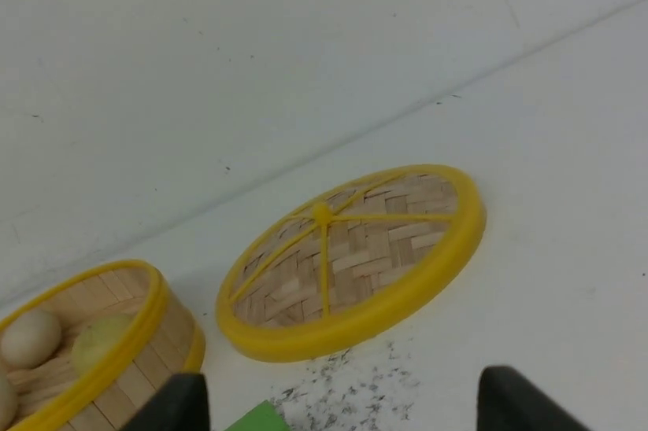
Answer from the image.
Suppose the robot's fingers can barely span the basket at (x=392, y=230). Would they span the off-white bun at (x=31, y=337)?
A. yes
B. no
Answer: A
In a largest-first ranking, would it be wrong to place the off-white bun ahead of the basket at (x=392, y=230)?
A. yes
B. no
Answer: A
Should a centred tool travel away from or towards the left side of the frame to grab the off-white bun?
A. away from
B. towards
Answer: B
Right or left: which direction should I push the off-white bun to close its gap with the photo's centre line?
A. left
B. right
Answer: B
